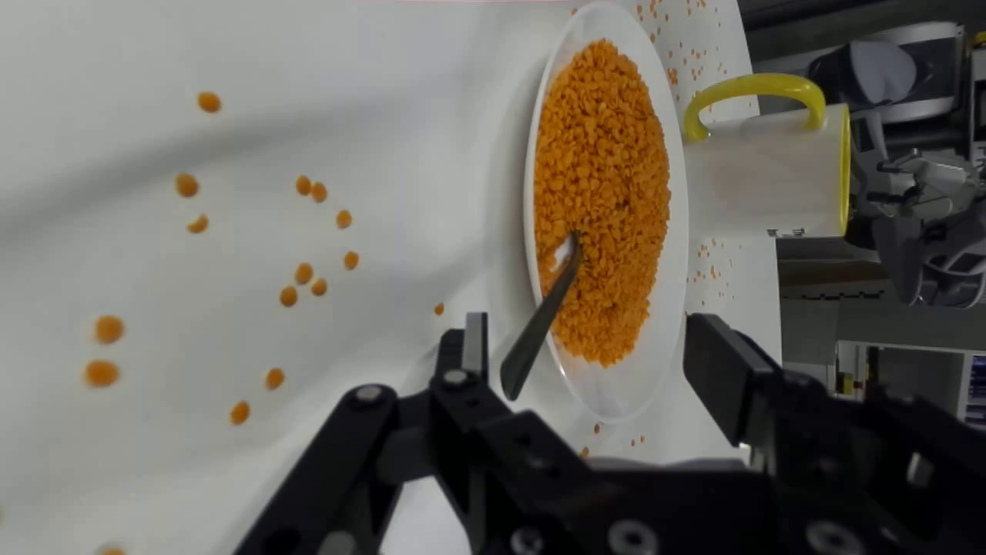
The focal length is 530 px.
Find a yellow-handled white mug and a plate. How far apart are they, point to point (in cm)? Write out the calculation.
Yellow-handled white mug: pixel (759, 185), depth ~ 32.1 cm
Plate: pixel (638, 382), depth ~ 26.9 cm
Difference in the image plane ~ 14.1 cm
Depth difference = 32.1 - 26.9 = 5.2 cm
Straight-line distance = sqrt(difference in the image plane**2 + depth difference**2) = sqrt(14.1**2 + 5.2**2) = 15.0 cm
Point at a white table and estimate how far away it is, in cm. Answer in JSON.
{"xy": [386, 62], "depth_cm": 14.5}
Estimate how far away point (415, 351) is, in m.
0.15
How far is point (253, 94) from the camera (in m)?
0.11
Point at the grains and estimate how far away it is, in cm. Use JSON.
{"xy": [605, 153], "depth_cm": 21.9}
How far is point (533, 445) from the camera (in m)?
0.09
